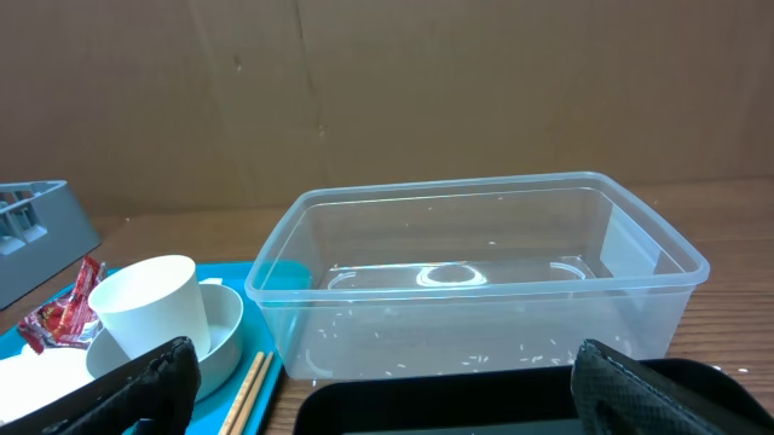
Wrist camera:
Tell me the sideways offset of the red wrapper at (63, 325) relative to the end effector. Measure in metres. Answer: Looks like 0.304 m to the left.
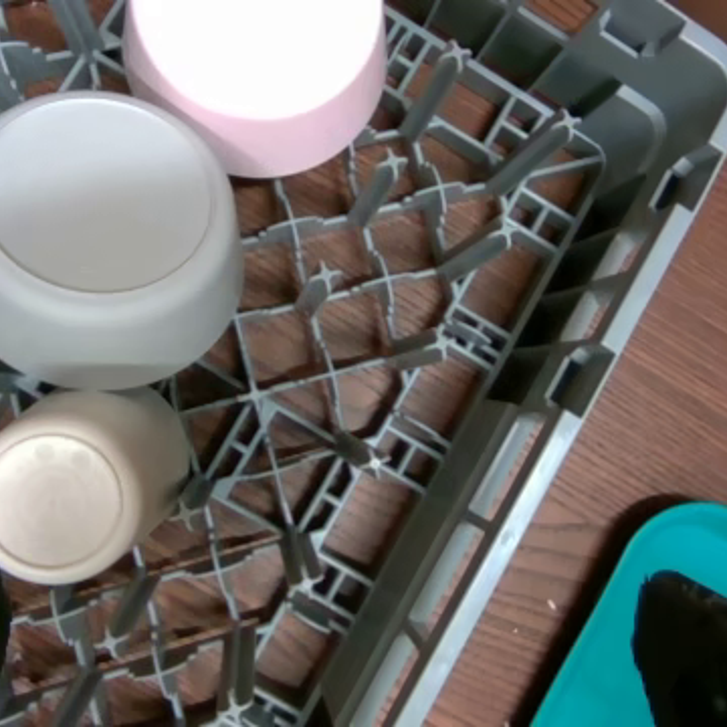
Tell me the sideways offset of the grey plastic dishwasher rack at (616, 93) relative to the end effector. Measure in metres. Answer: Looks like 0.138 m to the right.
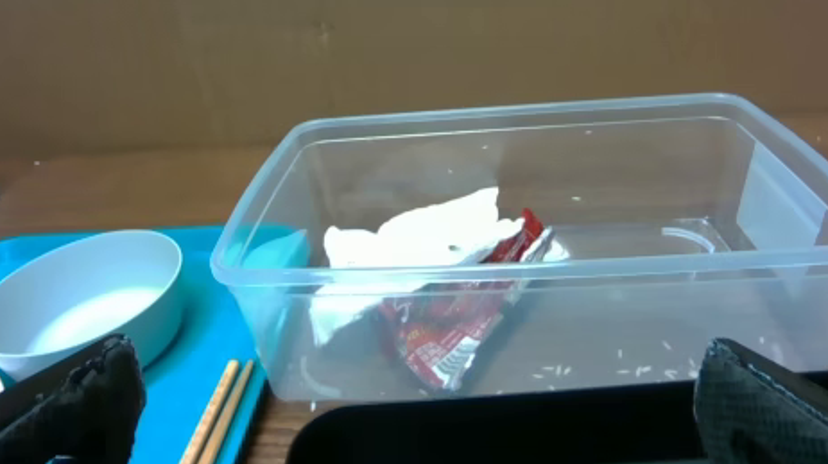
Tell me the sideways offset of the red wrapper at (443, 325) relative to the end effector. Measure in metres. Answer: Looks like 0.013 m to the right.
